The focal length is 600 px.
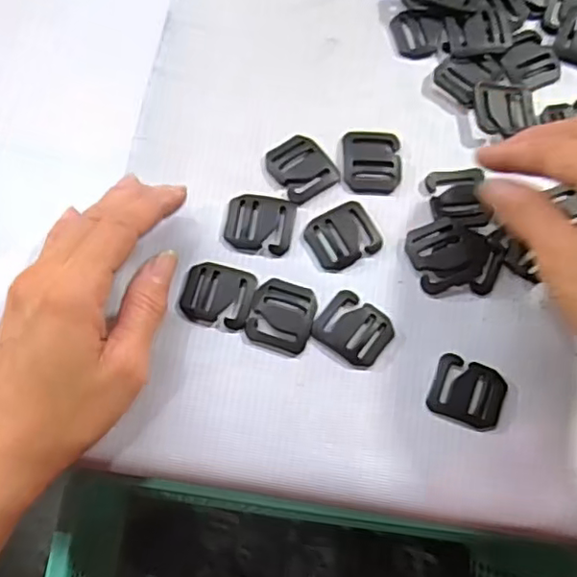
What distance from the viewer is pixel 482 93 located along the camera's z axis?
35.0 cm

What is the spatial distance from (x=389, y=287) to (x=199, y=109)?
14.4 centimetres

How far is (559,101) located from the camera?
35.9 cm

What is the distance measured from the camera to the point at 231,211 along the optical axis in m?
0.32

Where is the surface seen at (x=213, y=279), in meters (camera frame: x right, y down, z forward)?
(-0.038, -0.004, 0.300)

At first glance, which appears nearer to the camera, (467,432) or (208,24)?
(467,432)

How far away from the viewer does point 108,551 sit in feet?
1.28

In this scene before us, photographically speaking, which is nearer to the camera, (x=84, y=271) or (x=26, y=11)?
(x=84, y=271)

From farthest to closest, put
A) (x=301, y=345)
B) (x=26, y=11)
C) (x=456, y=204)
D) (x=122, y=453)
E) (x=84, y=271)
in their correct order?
(x=26, y=11) → (x=456, y=204) → (x=301, y=345) → (x=122, y=453) → (x=84, y=271)

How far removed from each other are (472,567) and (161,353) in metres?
0.29

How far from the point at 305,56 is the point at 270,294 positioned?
148 millimetres

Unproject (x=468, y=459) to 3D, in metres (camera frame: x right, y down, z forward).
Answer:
(0.084, 0.081, 0.284)

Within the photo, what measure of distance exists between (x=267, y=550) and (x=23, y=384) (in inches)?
9.82

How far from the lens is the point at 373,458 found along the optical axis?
0.28 metres

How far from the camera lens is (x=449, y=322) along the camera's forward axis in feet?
1.01

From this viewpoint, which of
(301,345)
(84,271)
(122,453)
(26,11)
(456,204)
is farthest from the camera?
(26,11)

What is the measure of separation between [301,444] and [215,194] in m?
0.14

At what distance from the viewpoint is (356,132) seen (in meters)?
0.34

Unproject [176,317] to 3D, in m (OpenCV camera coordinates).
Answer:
(-0.056, 0.015, 0.293)

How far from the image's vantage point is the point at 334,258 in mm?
313

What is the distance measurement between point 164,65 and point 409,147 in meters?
0.14

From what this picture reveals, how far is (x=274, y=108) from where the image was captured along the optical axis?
34.8 cm

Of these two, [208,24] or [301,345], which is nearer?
[301,345]
